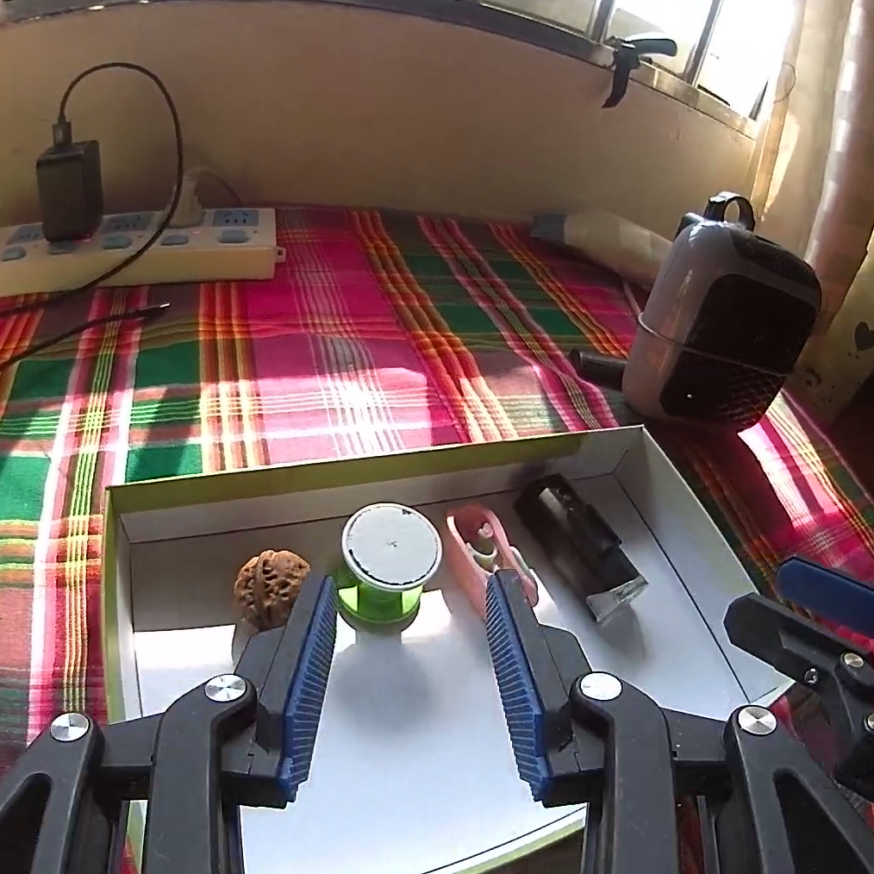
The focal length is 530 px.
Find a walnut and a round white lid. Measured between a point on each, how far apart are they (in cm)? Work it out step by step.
Walnut: pixel (269, 582), depth: about 16.6 cm
Round white lid: pixel (393, 547), depth: about 17.6 cm
Gap in the image plane: about 4.2 cm
Depth gap = 17.6 - 16.6 = 1.0 cm
Distance = sqrt(gap in the image plane^2 + depth gap^2) = sqrt(4.2^2 + 1.0^2) = 4.3 cm
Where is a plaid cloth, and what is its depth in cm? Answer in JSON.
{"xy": [393, 329], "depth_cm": 32.7}
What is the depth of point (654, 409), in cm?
29.7
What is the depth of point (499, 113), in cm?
41.8
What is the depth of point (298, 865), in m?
0.122
